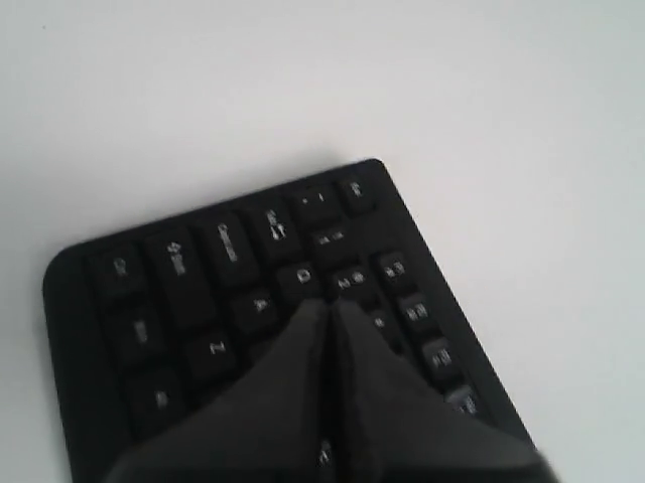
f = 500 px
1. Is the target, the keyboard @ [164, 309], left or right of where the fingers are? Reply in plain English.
The lateral correction needed for the keyboard is to the left.
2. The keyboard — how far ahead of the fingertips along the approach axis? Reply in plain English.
Looking down the gripper's axis, the fingertips are behind the keyboard by 0.052 metres.
